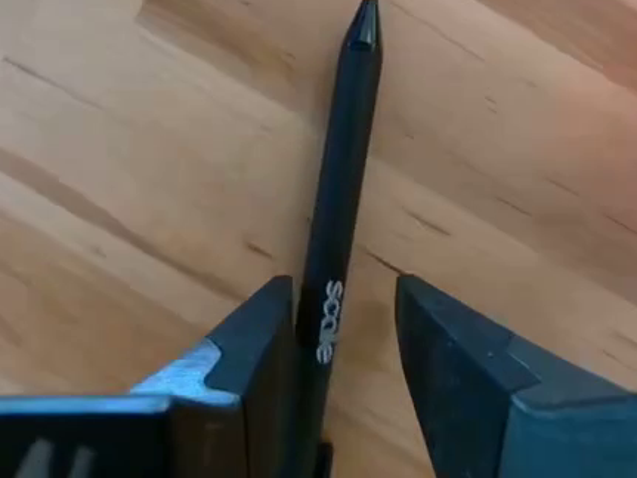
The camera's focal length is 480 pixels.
Prompt: Robot, how far forward along the approach axis is the black pen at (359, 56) from your fingertips in cm? No need to be exact. Spell it out.
Response: one centimetre

Prompt: What left-right and up-down translation of the end effector aligns it with the black pen, leaving depth alone in cm? No need to be exact. Spell it out.
Response: zero centimetres to the right, five centimetres up

